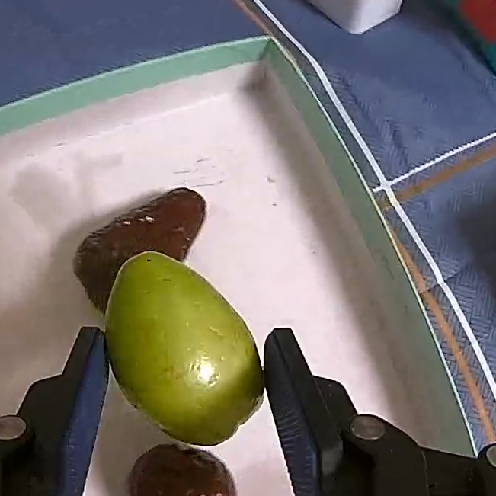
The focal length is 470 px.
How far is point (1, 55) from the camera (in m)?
0.23
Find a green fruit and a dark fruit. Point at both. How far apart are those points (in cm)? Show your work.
Green fruit: pixel (181, 351), depth: about 10.3 cm
Dark fruit: pixel (181, 489), depth: about 11.8 cm
Gap in the image plane: about 4.7 cm
Depth gap = 11.8 - 10.3 = 1.5 cm
Straight-line distance = sqrt(gap in the image plane^2 + depth gap^2) = sqrt(4.7^2 + 1.5^2) = 4.9 cm
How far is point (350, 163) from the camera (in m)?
0.16
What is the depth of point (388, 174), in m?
0.19
